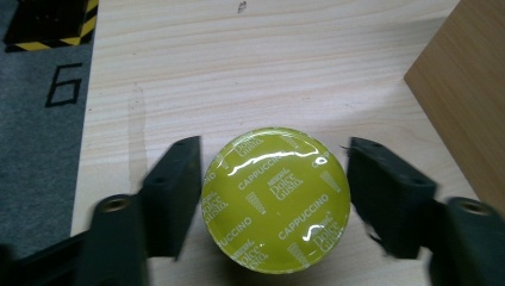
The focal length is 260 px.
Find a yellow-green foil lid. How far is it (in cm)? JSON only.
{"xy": [275, 199], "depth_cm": 8.1}
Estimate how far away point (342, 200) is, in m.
0.084
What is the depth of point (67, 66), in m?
1.011
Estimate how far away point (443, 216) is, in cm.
6.2
